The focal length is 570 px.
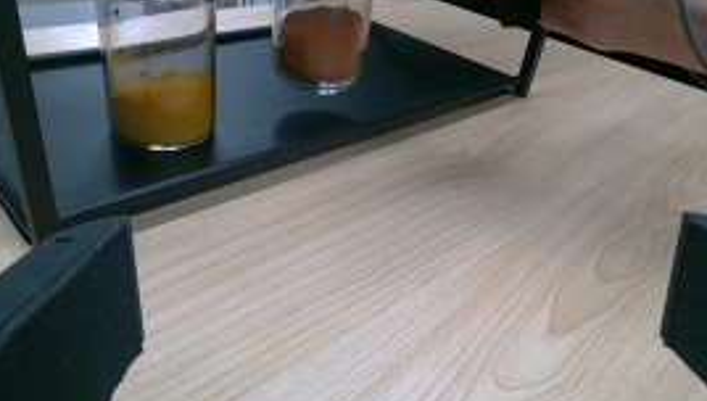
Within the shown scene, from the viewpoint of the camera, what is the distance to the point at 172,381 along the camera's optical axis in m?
0.23

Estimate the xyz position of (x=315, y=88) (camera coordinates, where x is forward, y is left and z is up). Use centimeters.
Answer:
(43.2, 2.9, 8.4)

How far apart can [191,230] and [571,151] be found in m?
0.33

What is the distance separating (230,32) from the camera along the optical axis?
593 millimetres

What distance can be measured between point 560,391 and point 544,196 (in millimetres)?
188

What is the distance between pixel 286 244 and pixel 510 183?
0.619 ft

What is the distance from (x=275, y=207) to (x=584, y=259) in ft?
0.63

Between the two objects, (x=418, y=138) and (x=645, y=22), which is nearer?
(x=645, y=22)

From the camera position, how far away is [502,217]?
38.2cm

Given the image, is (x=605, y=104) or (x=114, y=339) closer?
(x=114, y=339)

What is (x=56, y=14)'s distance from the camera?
1604 mm

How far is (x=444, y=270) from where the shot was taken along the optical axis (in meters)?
0.32

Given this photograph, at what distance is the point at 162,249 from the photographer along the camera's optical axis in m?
0.30

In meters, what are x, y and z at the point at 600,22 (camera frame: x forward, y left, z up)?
(0.341, -0.145, 0.105)

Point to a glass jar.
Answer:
(320, 25)

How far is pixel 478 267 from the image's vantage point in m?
0.33

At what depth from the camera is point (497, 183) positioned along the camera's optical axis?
0.42m

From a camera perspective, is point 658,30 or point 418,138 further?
point 418,138
